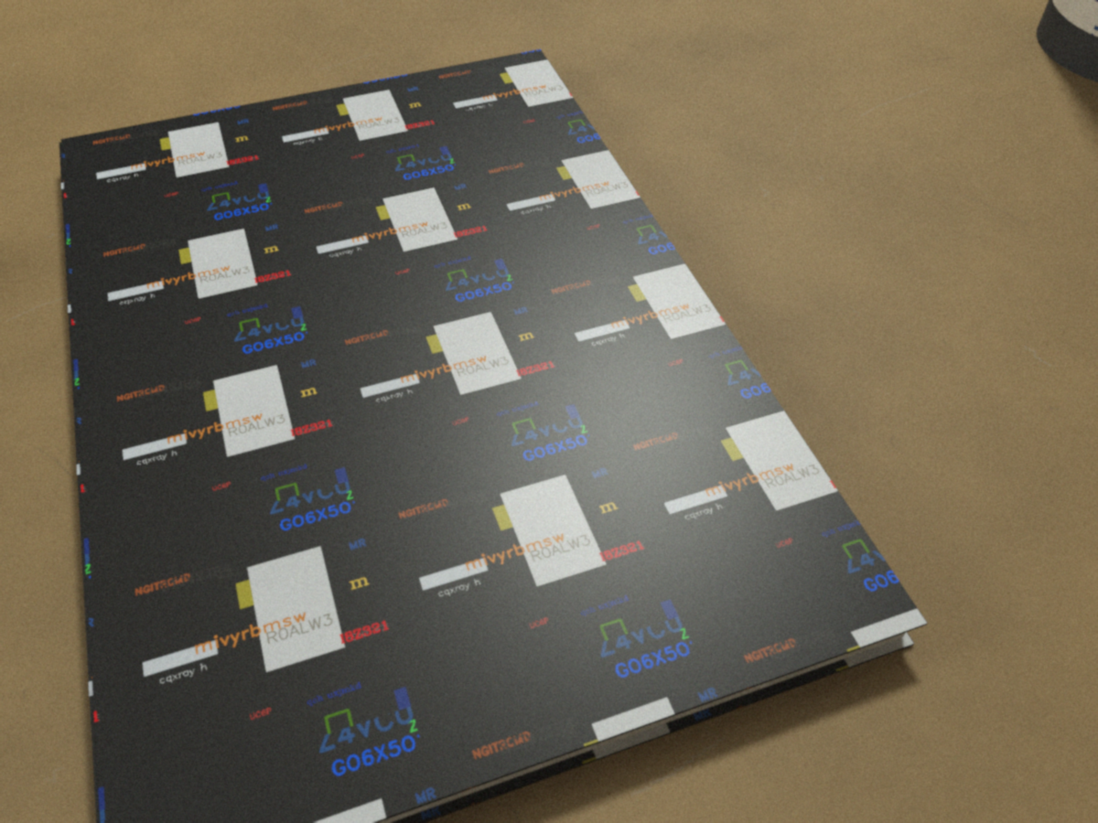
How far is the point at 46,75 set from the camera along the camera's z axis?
34.6 cm

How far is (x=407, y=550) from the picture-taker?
0.206 m

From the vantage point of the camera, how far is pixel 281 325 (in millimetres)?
250

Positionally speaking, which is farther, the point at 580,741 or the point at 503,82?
the point at 503,82

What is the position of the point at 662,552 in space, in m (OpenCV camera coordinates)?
(0.024, 0.030, 0.206)

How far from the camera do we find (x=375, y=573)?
0.665 feet

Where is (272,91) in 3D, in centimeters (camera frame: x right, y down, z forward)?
(-9.8, -11.3, 33.9)

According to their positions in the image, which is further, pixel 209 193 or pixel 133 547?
pixel 209 193

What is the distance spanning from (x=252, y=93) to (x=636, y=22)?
147 millimetres

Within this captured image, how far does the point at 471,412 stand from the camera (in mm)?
231

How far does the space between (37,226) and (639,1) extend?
9.32 inches

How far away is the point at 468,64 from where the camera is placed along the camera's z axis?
332 millimetres

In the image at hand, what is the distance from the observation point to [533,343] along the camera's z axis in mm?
246

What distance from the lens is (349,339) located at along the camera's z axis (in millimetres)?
247

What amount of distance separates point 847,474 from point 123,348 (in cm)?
18.4

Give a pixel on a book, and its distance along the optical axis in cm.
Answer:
(420, 462), 22.2 cm

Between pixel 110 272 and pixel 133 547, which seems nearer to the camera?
pixel 133 547

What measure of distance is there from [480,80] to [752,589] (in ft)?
0.676
